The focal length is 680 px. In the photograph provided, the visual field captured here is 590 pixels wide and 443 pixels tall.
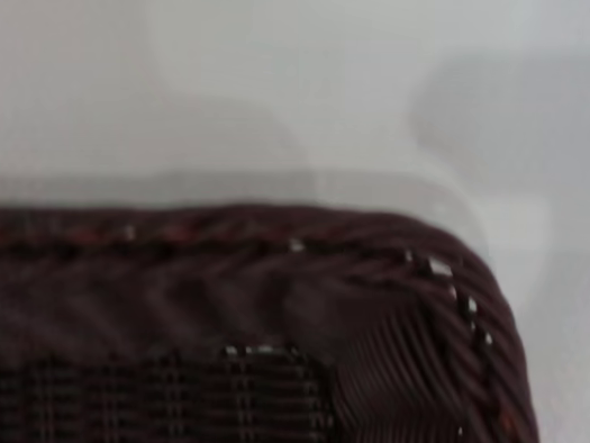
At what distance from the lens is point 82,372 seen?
0.877 ft

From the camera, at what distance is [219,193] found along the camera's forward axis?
10.64 inches

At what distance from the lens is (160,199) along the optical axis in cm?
26.8

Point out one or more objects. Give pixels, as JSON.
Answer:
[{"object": "basket", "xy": [363, 307]}]

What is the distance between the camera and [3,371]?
267mm

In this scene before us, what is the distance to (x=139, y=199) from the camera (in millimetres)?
268
